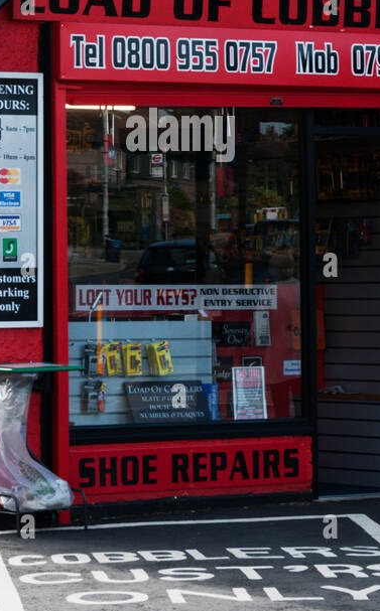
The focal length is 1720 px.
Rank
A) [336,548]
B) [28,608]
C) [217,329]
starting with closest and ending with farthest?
[28,608] → [336,548] → [217,329]

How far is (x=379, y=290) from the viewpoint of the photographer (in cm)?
1380

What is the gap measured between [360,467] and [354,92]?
333 centimetres

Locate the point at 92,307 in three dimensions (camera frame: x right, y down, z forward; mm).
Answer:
(-646, 13, 11379)

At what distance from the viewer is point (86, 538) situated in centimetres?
1043

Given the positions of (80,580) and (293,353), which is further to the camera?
(293,353)

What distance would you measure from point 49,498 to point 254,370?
2.00 meters

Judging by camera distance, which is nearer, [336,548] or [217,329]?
[336,548]

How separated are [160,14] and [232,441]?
2.91 metres

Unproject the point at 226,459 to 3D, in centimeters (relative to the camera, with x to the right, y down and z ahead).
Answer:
(24, 103, 1163)

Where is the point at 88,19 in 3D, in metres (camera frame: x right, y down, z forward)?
(-0.66, -1.86, 11.07)

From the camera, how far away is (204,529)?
10658 mm

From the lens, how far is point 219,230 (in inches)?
467

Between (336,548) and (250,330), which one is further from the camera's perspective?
(250,330)

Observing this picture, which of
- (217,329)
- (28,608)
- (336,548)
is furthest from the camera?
(217,329)

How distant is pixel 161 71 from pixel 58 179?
102 cm

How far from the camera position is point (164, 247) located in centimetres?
1167

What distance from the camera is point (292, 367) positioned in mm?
12050

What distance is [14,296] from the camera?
10.9 metres

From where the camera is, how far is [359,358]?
46.1ft

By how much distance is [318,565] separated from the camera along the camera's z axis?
9489mm

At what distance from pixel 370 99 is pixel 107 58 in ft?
7.06

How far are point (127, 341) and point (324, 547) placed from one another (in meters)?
2.24
